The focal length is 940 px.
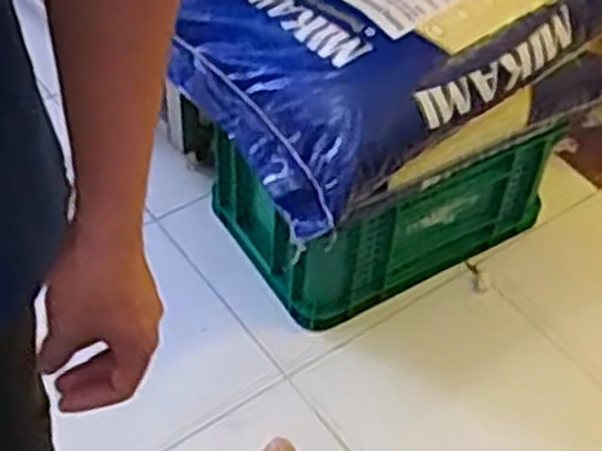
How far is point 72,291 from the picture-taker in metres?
0.616

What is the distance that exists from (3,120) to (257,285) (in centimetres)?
92.4

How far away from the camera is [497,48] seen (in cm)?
119.3

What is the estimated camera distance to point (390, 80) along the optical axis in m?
1.170

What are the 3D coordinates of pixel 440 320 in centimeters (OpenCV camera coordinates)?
(22.8, 15.4, 152.3)

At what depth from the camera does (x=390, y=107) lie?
116.0 cm

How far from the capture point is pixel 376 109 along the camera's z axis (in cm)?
115.6

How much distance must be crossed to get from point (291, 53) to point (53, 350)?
0.658 m

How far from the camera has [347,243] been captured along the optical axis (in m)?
1.366

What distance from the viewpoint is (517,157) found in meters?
1.438

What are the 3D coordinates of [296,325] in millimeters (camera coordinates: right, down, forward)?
(-6, 162, 1524)

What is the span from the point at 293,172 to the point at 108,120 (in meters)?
0.634

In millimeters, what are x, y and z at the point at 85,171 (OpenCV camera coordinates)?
(-131, -33, 584)

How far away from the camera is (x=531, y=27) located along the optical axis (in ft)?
3.930

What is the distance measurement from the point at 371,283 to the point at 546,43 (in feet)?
1.432

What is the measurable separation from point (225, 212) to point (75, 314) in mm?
937

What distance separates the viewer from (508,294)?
1.520 metres

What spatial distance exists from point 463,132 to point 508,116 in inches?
3.32
